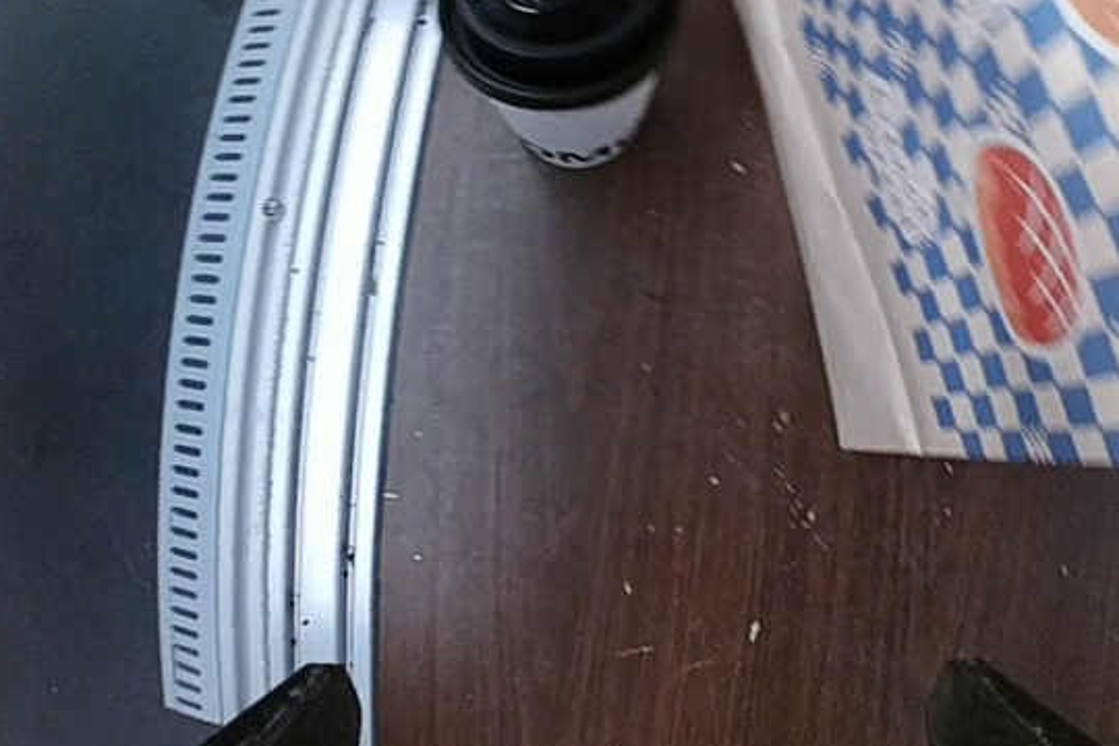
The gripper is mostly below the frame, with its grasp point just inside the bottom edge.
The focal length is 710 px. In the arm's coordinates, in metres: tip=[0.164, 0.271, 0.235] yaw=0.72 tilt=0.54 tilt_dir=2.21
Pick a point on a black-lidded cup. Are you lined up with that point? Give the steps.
Black-lidded cup: at (560, 3)
Spot straight below the gripper: (618, 520)
Gap right in the image ≈ -0.018 m
Gap up in the image ≈ 0.178 m
Image right, in the arm's axes = (cos(yaw), sin(yaw)) = (cos(0.72), sin(0.72)) = (0.752, 0.659)
Image up, in the arm's axes = (-sin(yaw), cos(yaw)) = (-0.659, 0.752)
Move = gap right * image right + gap up * image up = -0.018 * (0.752, 0.659) + 0.178 * (-0.659, 0.752) = (-0.131, 0.122) m
Target = tip + move = (0.164, 0.271) + (-0.131, 0.122) = (0.033, 0.393) m
Distance to move = sqrt((-0.131)^2 + 0.122^2) = 0.179 m
Lined up (within 0.02 m)? 0.179 >= 0.02, so no
